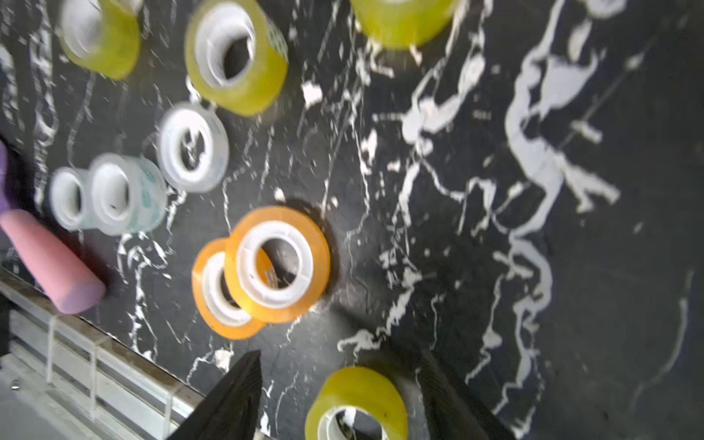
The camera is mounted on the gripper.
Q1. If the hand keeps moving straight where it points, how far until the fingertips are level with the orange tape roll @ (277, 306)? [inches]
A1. 1.2 inches

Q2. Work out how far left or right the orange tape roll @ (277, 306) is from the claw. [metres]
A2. Left by 0.033 metres

